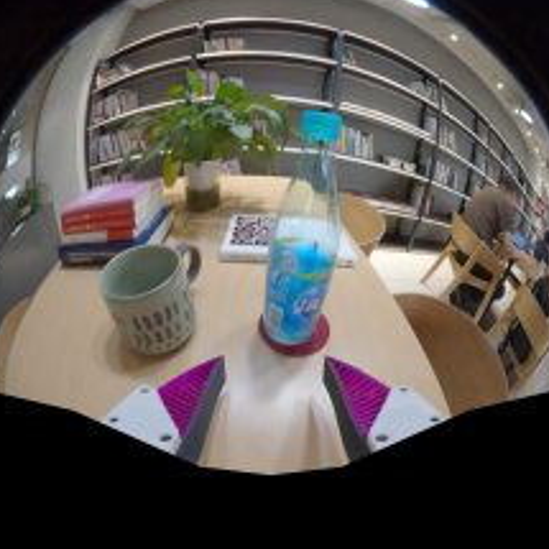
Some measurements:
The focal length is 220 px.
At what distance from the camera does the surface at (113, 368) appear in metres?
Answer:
Around 0.186m.
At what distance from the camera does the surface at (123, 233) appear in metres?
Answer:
Around 0.310m.
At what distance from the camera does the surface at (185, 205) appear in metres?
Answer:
Around 0.571m.
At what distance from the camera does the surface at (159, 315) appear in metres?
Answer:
Around 0.185m.
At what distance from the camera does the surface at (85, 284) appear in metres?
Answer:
Around 0.284m.
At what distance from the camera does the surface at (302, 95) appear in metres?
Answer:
Around 1.422m.
